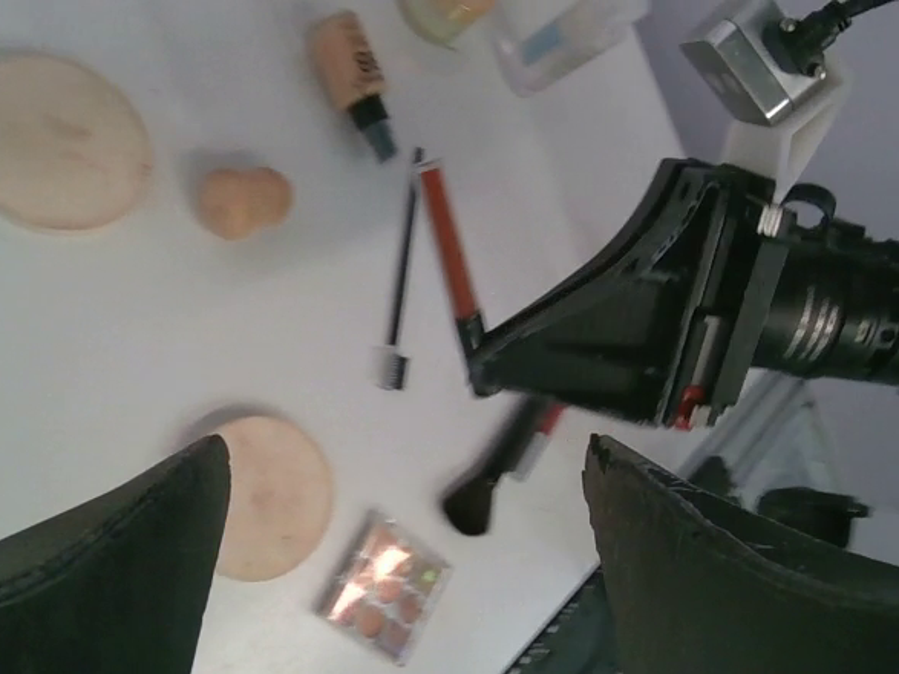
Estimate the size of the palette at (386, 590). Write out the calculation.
True span ≈ 6.8 cm
Edges: (358, 639), (415, 541)
Apparent span = √((415 − 358)² + (639 − 541)²) = 113 px
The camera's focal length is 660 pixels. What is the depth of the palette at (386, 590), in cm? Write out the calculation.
Depth = focal length × true span ÷ apparent span = 660 × 6.8 ÷ 113 = 39.7 cm
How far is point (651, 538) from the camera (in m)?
0.106
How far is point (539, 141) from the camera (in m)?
0.545
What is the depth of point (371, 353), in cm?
42.6
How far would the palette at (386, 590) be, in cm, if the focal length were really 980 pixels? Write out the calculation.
Depth = focal length × true span ÷ apparent span = 980 × 6.8 ÷ 113 = 59.0 cm
